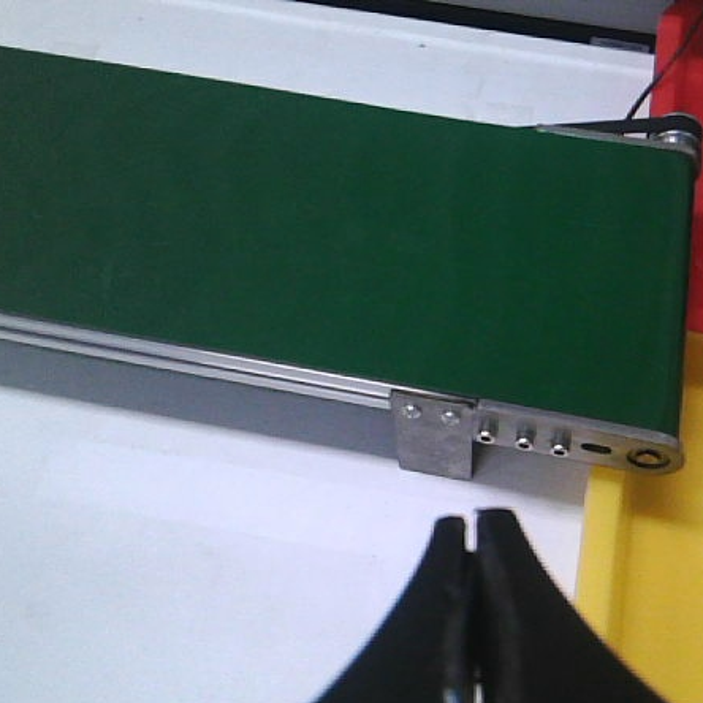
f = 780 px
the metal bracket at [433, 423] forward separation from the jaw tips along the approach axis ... 18.5 cm.
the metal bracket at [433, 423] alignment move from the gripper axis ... Left: 1.9 cm, down: 6.2 cm.
